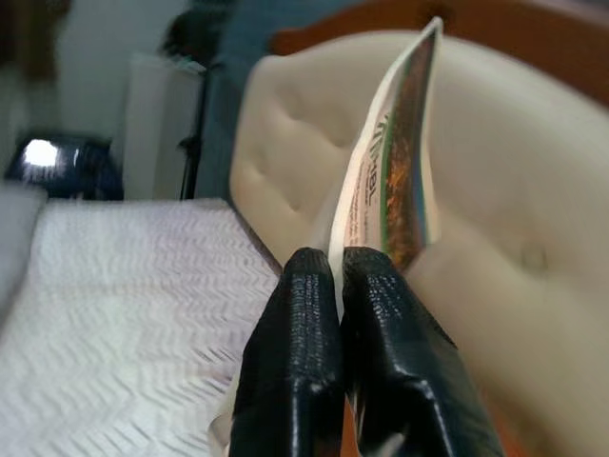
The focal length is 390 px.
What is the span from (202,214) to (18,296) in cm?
42.6

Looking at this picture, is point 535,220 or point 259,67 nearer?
point 535,220

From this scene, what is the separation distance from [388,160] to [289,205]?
60.1 cm

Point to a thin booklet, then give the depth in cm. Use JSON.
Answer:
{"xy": [395, 181], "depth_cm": 18.3}

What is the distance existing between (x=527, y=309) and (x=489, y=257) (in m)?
0.066

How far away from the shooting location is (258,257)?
85.5cm

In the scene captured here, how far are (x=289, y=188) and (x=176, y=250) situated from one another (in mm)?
270

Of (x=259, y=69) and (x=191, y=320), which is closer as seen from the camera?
(x=191, y=320)

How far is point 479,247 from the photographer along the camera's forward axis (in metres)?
0.432

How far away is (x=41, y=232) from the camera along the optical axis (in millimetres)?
754

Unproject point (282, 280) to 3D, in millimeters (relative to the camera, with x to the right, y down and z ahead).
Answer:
(-5, 10, 81)

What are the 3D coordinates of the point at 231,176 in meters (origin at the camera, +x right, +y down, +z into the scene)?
(-0.190, -0.140, 0.985)

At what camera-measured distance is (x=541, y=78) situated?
1.339 ft

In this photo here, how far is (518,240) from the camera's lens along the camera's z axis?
0.399 m

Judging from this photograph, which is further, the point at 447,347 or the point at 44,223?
the point at 44,223

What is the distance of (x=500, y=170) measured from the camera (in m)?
0.413

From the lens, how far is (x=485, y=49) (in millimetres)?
459

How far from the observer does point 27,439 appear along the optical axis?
43.0 centimetres
